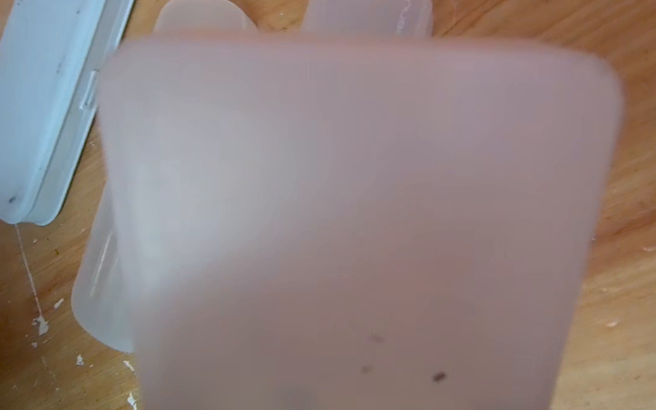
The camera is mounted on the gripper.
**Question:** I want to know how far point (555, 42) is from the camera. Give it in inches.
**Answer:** 8.0in

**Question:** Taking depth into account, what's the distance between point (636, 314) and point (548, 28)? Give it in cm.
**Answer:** 13.6cm

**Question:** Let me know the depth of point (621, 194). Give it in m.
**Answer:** 0.188m

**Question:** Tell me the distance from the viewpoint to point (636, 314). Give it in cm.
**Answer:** 18.2cm

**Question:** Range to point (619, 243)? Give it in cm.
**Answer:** 18.7cm

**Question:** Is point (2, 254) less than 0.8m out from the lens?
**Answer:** yes

